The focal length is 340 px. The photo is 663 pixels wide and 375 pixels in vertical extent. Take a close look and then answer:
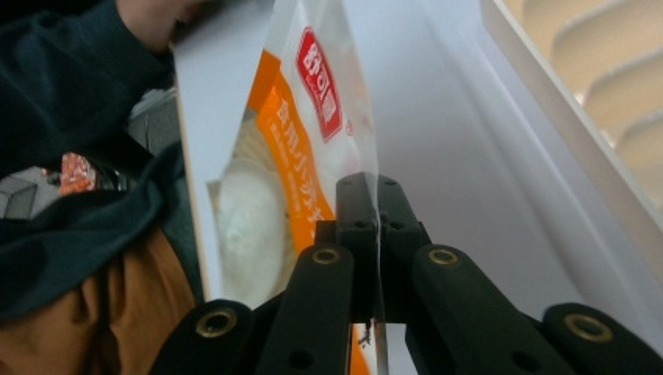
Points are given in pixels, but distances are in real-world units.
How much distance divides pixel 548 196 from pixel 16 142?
1.705 ft

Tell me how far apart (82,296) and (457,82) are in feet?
1.25

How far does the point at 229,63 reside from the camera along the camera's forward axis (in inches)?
12.57

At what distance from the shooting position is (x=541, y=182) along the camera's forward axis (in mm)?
184

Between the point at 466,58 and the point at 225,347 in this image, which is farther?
the point at 466,58

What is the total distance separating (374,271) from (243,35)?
1.014 ft

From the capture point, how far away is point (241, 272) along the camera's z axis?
23.3 cm

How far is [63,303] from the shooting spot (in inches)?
12.46

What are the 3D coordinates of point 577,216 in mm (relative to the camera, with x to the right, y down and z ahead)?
(126, 15, 172)

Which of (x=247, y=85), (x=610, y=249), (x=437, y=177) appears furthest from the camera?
(x=247, y=85)

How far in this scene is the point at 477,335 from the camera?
5.2 centimetres

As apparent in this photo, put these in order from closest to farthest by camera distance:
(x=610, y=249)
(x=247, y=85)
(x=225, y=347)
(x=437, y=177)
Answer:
(x=225, y=347) → (x=610, y=249) → (x=437, y=177) → (x=247, y=85)

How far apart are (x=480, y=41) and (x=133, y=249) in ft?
1.23

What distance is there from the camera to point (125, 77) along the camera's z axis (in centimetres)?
37.0

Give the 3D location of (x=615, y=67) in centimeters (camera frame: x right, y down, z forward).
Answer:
(15.7, -6.6, 18.7)

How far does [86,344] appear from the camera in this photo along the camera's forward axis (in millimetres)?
306

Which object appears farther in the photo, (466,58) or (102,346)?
(102,346)

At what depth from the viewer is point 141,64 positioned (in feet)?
1.19

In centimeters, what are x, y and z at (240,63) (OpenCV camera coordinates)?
(-8.4, -11.5, 31.3)

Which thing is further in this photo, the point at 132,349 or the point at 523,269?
the point at 132,349

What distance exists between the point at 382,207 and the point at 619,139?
163 mm

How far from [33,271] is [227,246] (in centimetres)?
23.5

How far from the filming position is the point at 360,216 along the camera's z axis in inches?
3.44
